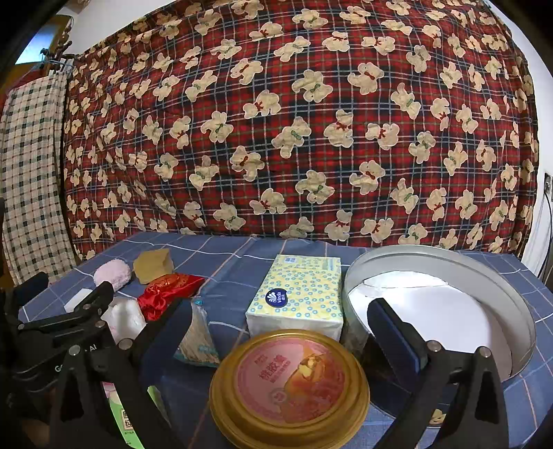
**Question:** Which has more distance from the camera: the point at (394, 258) or the point at (165, 174)?
**Answer:** The point at (165, 174)

**Question:** Can you tell how far the point at (225, 322) is from the camera, in inches? Round it.
**Answer:** Approximately 9 inches

**Question:** Estimate the camera's range to the point at (187, 121). (in inches) Round it.
**Answer:** Approximately 15 inches

**Question:** Tell me which of the point at (216, 141) and the point at (396, 257) is more distant from the lens.
**Answer:** The point at (216, 141)

**Question:** Distance of the point at (294, 198) from the lens, in inches? Round it.
**Answer:** Approximately 17 inches

**Question:** What's the as-the-crow-flies distance from the point at (396, 257) to the point at (225, 322), in inches? Round it.
**Answer:** Approximately 11 inches

